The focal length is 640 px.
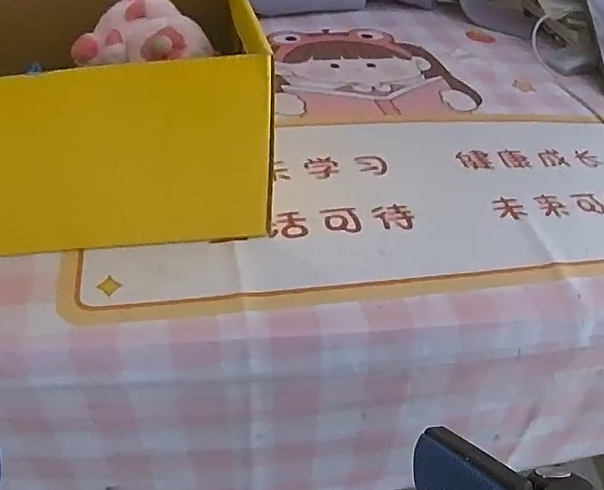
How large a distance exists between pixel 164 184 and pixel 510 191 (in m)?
0.250

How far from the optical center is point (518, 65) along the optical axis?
0.653m

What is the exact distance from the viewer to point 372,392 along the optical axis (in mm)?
359

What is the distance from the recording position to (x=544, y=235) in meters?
0.413

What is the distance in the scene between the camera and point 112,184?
34.1cm

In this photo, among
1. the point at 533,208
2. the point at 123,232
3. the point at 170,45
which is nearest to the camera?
the point at 123,232

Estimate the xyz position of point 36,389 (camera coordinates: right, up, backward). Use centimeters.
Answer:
(-14.1, -7.8, -31.7)

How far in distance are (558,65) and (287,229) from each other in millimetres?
434

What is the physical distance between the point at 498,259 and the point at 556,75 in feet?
1.170

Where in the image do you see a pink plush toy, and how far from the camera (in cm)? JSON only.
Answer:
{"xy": [142, 33], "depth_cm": 40.6}

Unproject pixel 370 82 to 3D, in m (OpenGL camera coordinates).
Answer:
(0.065, 0.150, -0.579)

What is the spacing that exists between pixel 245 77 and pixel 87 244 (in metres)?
0.137

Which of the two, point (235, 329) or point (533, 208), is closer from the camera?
point (235, 329)

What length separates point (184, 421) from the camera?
350 millimetres

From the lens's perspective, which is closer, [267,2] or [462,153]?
[462,153]

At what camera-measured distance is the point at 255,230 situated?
383 millimetres

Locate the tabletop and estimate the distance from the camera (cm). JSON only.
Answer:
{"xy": [207, 374], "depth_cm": 32.9}

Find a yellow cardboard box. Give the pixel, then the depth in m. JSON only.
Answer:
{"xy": [70, 155], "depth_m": 0.323}

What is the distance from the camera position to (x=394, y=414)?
0.378m

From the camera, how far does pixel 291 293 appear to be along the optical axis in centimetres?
35.3
